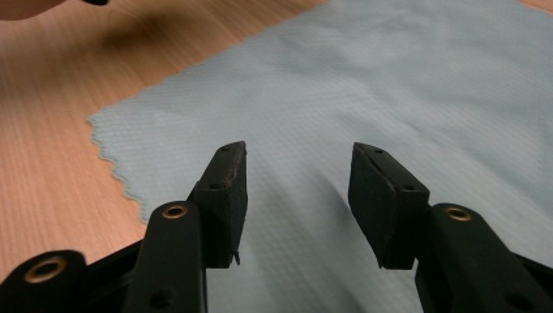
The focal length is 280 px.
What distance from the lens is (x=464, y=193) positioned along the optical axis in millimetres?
114

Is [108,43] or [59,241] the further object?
[108,43]

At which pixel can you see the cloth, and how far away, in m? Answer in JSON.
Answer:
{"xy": [391, 85], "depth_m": 0.149}

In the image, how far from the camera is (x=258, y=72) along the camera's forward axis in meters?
0.162

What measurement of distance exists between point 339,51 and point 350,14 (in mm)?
39

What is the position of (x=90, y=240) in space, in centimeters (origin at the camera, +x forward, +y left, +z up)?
(11.6, 7.6, -3.5)

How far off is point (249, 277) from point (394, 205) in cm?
6.1

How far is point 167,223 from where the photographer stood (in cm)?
6.2

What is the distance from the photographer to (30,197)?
5.08 inches

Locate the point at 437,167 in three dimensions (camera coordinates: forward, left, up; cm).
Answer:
(12.1, -6.9, -0.5)

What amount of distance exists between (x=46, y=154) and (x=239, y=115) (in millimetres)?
99

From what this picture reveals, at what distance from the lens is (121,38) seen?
0.191 metres

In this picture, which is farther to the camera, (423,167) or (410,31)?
(410,31)

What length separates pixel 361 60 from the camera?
0.161 metres

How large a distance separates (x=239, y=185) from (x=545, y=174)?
12.6 centimetres

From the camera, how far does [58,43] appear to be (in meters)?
0.194

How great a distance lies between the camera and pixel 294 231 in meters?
0.111

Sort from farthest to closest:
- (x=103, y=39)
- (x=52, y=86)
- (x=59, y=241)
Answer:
(x=103, y=39)
(x=52, y=86)
(x=59, y=241)
